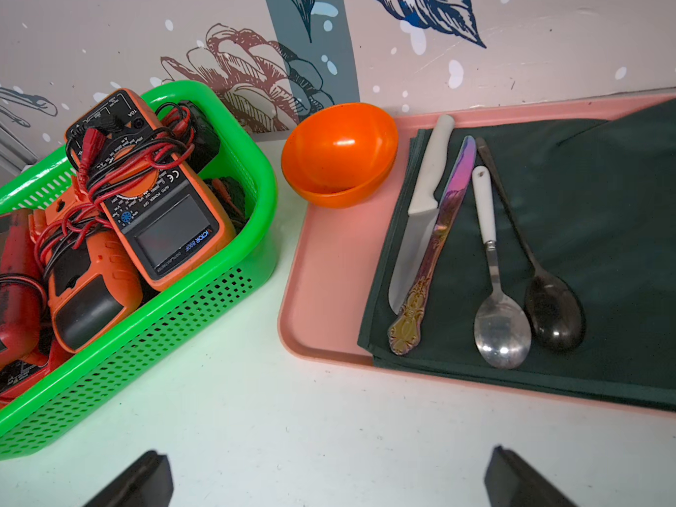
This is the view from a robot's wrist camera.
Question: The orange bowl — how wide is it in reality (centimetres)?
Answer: 11.0 centimeters

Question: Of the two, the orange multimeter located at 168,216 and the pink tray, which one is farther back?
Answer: The pink tray

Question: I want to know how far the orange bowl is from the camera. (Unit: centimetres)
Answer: 34.8 centimeters

